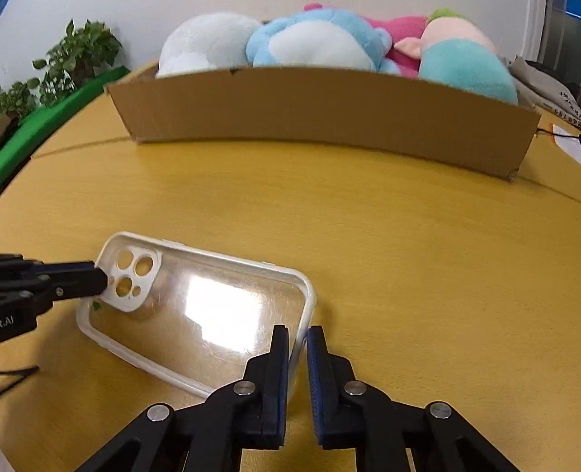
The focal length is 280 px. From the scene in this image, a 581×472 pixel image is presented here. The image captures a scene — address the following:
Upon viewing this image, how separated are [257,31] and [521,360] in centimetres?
39.1

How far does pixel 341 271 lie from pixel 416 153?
0.140m

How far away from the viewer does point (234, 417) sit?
6.3cm

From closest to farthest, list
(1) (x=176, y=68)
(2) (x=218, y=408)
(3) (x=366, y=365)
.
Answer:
(2) (x=218, y=408), (3) (x=366, y=365), (1) (x=176, y=68)

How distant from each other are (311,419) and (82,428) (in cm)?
14.5

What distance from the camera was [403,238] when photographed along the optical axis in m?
0.174

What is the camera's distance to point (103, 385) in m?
0.125

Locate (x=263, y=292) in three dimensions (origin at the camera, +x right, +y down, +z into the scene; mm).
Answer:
(-15, 32, 154)

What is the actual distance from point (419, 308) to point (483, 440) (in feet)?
0.337

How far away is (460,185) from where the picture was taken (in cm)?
20.6

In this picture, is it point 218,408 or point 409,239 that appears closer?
point 218,408

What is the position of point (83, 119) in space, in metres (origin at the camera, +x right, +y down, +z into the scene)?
(-0.493, -0.294, 0.486)

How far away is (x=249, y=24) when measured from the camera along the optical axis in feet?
0.891

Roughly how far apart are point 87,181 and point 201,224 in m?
0.213

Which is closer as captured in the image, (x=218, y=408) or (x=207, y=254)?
(x=218, y=408)

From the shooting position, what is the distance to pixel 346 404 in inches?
2.73

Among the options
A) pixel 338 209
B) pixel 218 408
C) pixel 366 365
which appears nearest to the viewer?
pixel 218 408

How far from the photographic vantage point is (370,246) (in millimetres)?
173

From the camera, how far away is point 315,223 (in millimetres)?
189

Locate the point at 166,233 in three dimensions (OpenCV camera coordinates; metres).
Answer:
(-0.094, -0.003, 0.197)

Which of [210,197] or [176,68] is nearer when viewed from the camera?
[210,197]

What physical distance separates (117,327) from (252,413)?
12.8 cm

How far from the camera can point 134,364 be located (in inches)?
5.09
